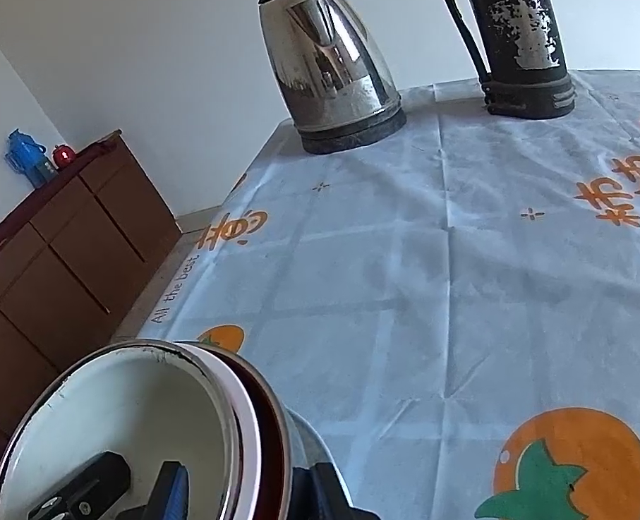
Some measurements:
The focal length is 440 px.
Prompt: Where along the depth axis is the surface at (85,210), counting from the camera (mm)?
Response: 1963 millimeters

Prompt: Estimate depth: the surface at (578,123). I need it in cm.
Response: 45.6 centimeters

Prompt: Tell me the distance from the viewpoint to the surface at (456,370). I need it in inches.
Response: 9.9 inches

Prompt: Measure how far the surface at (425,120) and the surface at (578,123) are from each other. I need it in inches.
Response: 8.5 inches

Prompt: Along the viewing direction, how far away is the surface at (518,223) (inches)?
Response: 13.5 inches

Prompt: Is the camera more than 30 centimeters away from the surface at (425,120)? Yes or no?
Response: yes

